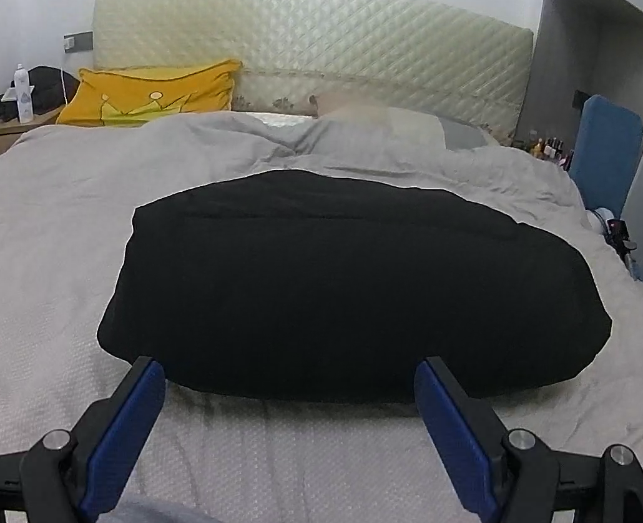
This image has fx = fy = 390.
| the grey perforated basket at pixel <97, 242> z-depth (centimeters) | Not in the image. |
| the quilted headboard at pixel <309, 24> camera distance (centimeters) | 123.5 |
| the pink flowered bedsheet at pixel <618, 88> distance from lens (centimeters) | Can't see any pink flowered bedsheet. |
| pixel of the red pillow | No red pillow visible. |
| depth reading for the blue chair (centimeters) | 108.3 |
| the black garment at pixel <347, 287> depth (from camera) (centimeters) | 34.2 |
| yellow pillow in frame | YES. |
